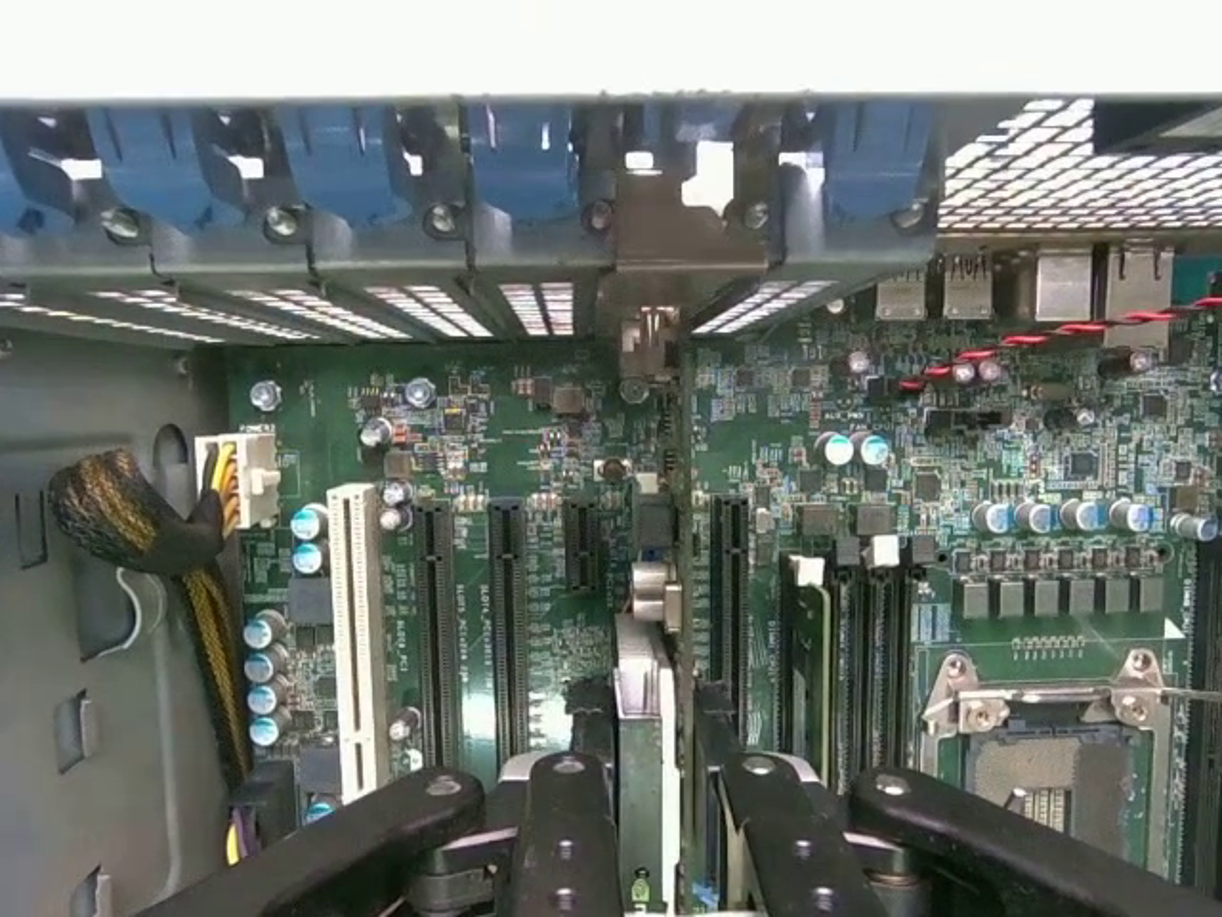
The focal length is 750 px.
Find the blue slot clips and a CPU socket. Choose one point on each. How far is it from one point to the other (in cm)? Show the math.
Blue slot clips: at (526, 165), depth ≈ 8.2 cm
CPU socket: at (1041, 736), depth ≈ 21.4 cm
Gap in the image plane ≈ 17.3 cm
Depth gap = 21.4 - 8.2 = 13.2 cm
Total distance = √(gap in the image plane² + depth gap²) = √(17.3² + 13.2²) = 21.8 cm
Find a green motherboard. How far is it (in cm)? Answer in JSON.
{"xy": [1070, 478], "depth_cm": 21.1}
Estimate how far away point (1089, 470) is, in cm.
21.1
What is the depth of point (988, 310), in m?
0.191
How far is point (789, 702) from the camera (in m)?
0.207
